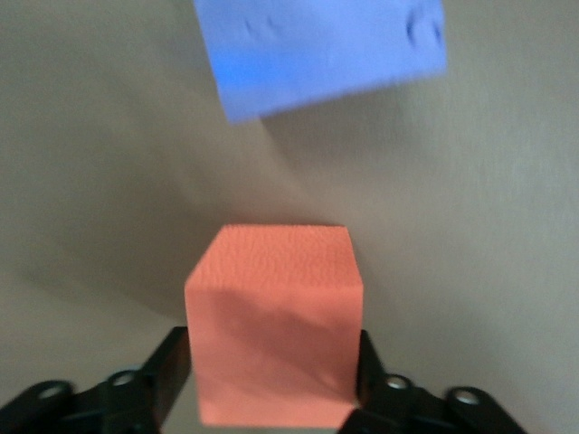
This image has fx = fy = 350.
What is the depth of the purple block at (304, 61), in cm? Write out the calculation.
Actual size ≈ 5.9 cm
Opposite edges: (210, 61), (446, 61)
Size in pixels = 446 − 210 = 236 px
Distance from the camera = focal length × actual size ÷ size in pixels = 350 × 5.9 ÷ 236 = 8.8 cm
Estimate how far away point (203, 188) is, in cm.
16.1
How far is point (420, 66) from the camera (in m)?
0.086
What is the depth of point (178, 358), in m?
0.141
